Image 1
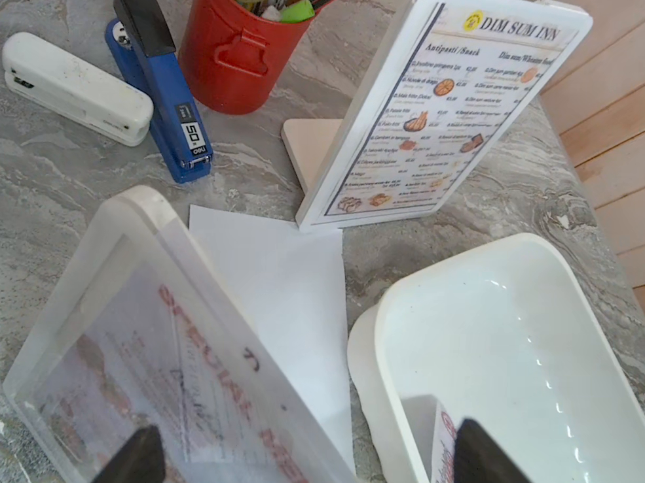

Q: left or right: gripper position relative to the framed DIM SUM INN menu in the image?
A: left
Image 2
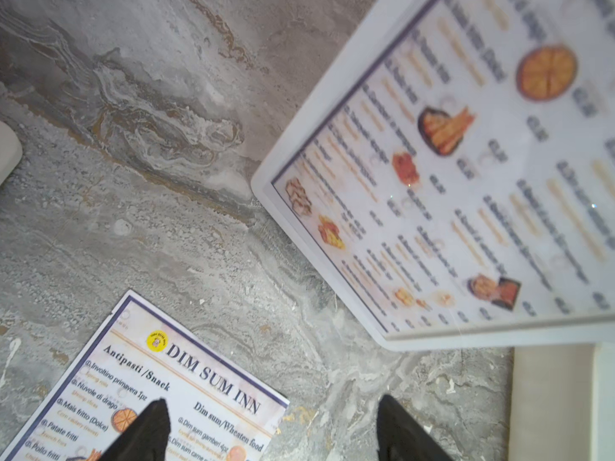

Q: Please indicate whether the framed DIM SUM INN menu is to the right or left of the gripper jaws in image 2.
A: right
